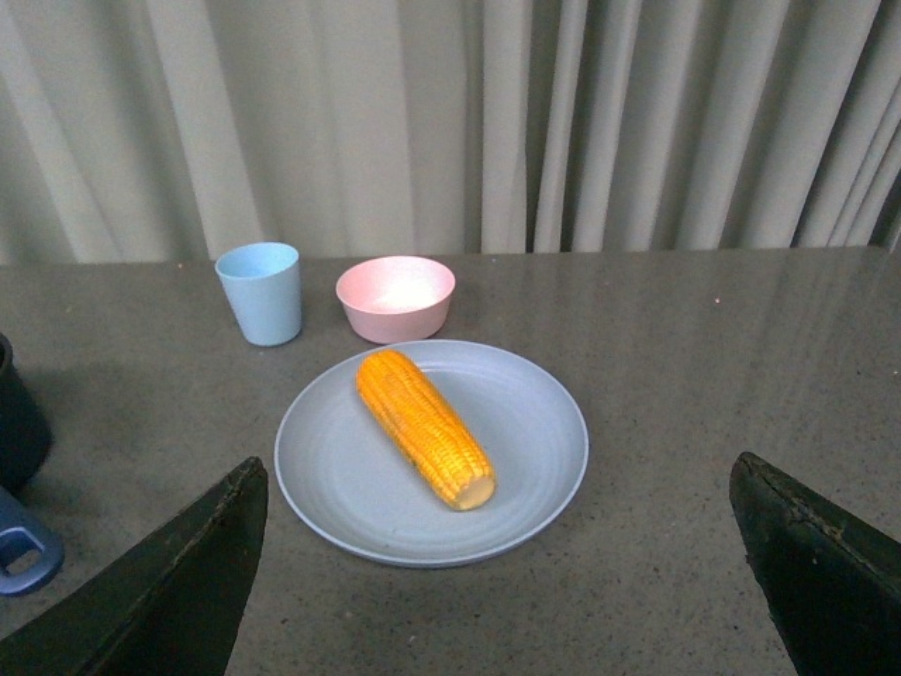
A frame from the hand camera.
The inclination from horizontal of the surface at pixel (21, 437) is 90°.
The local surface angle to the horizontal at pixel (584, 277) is 0°.
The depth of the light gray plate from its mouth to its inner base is 2.3cm.
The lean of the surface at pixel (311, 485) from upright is 57°.
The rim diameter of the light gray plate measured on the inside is 21.3cm.
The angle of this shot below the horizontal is 33°.
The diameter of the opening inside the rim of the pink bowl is 11.5cm.
